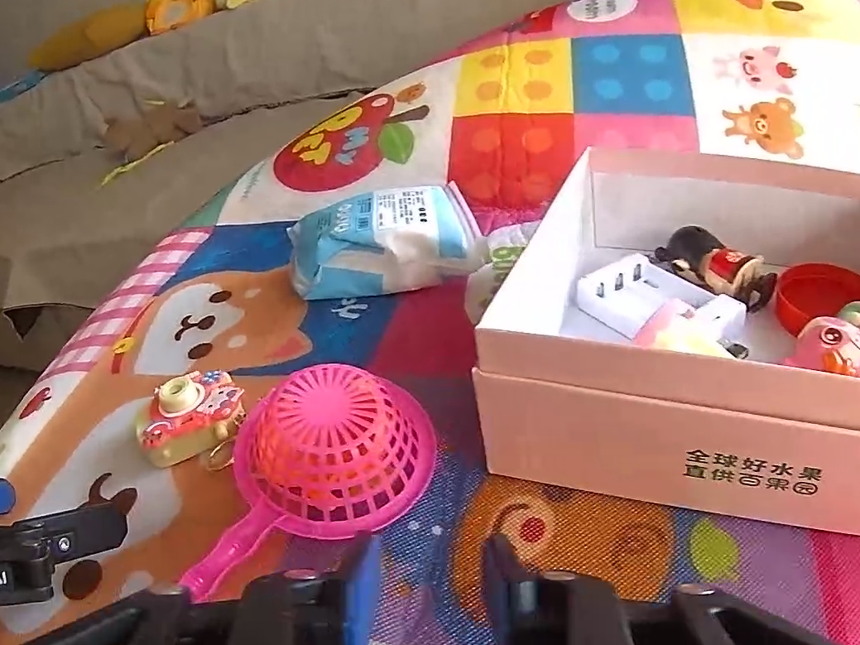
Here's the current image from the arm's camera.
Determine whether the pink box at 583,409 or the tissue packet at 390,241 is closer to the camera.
The pink box.
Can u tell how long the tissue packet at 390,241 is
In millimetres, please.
114 millimetres.
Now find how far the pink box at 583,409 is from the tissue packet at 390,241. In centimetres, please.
18.5 centimetres.
